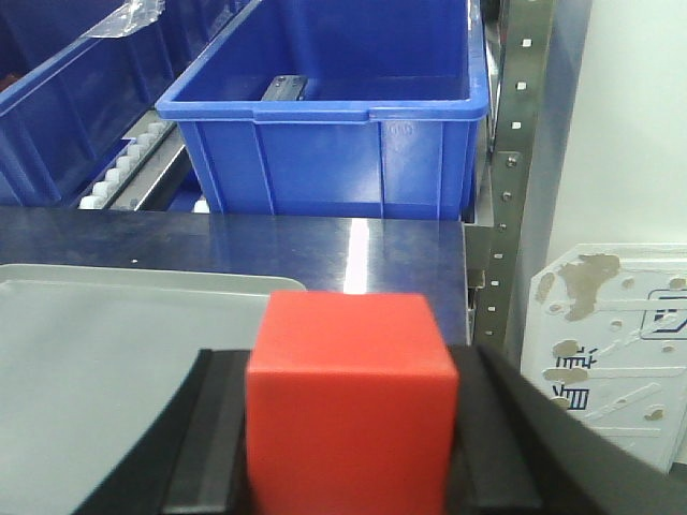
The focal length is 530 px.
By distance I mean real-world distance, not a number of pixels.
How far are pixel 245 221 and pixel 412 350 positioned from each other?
1.820 feet

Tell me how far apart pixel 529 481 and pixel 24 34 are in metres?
1.24

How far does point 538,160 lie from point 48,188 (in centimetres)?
71.4

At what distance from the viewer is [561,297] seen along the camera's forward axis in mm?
864

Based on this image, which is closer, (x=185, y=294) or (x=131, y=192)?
(x=185, y=294)

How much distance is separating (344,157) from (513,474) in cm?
51.8

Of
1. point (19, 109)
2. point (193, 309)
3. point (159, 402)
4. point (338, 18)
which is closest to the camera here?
point (159, 402)

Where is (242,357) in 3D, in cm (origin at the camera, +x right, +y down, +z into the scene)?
(-2.0, 2.3, 10.4)

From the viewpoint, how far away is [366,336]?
0.300 feet

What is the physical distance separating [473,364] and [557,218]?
76.9cm

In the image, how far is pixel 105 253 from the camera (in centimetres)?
58.9

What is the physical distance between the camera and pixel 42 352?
449 mm

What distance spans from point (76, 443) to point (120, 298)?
6.36 inches

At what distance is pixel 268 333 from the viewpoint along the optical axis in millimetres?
91

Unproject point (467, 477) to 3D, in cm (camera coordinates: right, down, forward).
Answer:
(1.7, 3.3, 7.5)

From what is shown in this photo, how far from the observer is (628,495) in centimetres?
6.5

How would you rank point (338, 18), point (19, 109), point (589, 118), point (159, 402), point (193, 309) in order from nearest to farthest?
point (159, 402)
point (193, 309)
point (19, 109)
point (589, 118)
point (338, 18)

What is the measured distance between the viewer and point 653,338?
882 mm

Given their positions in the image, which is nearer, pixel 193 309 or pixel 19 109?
pixel 193 309

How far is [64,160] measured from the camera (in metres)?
0.75

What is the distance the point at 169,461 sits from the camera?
0.256ft

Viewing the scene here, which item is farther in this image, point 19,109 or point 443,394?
point 19,109

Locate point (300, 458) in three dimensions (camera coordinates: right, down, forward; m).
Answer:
(-0.006, 0.032, 0.080)
